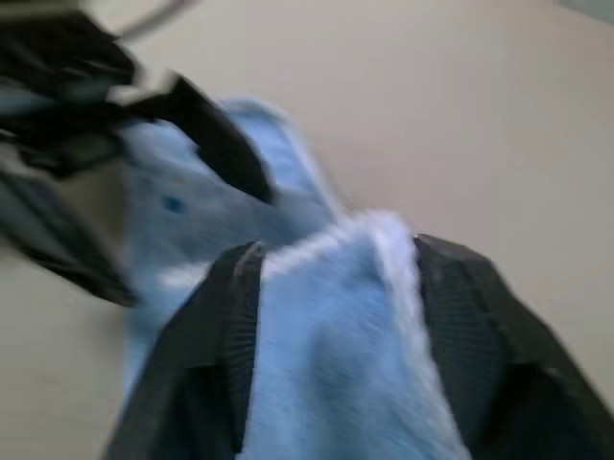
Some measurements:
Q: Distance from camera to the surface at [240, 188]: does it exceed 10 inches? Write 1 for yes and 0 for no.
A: 0
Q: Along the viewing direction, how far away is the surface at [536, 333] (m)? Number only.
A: 0.063
